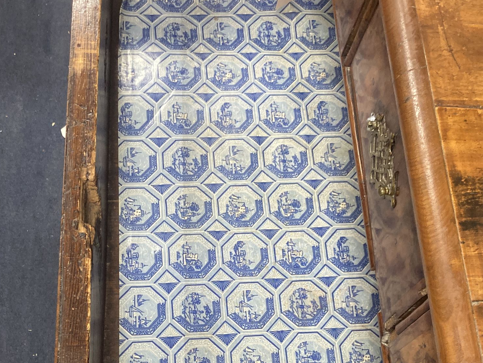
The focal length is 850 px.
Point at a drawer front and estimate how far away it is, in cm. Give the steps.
Location: (380, 207)
Edge pixels: (378, 7), (401, 314)
Span in pixels = √((401 - 378)² + (314 - 7)²) = 308 px
Physical span ≈ 32.4 cm
Distance from the camera = focal length × physical span / span in pixels = 850 × 32.4 / 308 = 89.4 cm
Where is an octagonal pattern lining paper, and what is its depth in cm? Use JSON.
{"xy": [244, 288], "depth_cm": 98.7}
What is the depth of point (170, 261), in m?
0.988
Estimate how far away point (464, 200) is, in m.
0.722
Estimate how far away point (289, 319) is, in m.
0.979
